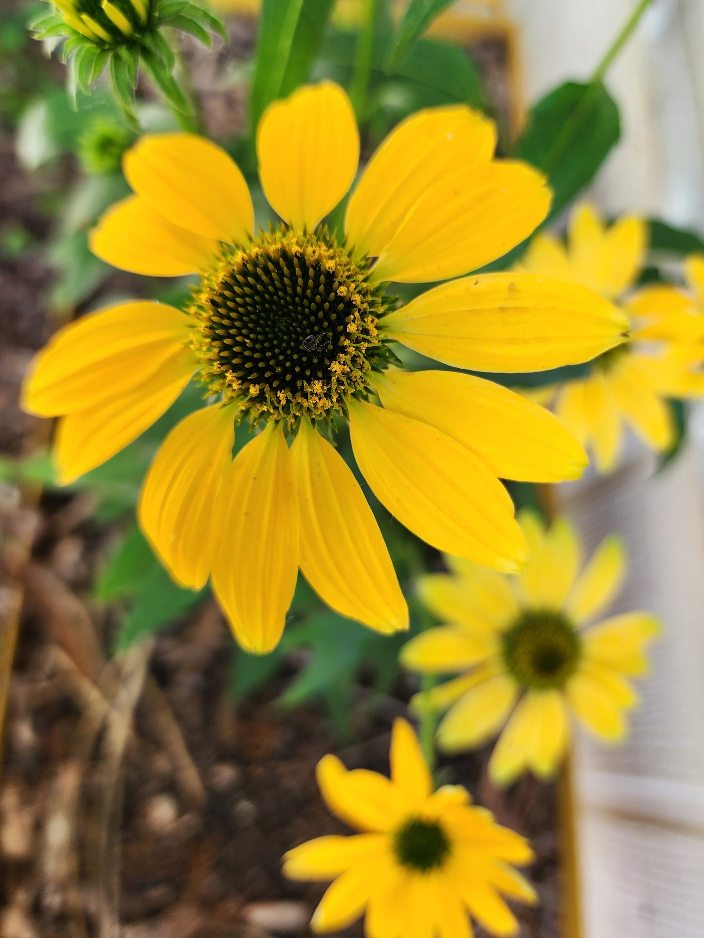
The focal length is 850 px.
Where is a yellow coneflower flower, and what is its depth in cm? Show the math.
Pixel: (324, 354)
Opposite edges: (141, 519), (535, 172)
Span in pixels = sqrt((535 - 141)^2 + (519 - 172)^2) = 525 px
Real span ≈ 8.9 cm
Distance from the camera = focal length * real span / span in pixels = 850 * 8.9 / 525 = 14.4 cm
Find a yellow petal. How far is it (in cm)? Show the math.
Pixel: (508, 324)
Opposite edges: (382, 322), (626, 324)
Span in pixels = sqrt((626 - 382)^2 + (324 - 322)^2) = 244 px
Real span ≈ 3.9 cm
Distance from the camera = focal length * real span / span in pixels = 850 * 3.9 / 244 = 13.6 cm
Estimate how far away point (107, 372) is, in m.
0.147
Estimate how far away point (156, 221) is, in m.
0.143
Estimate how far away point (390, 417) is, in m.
0.148
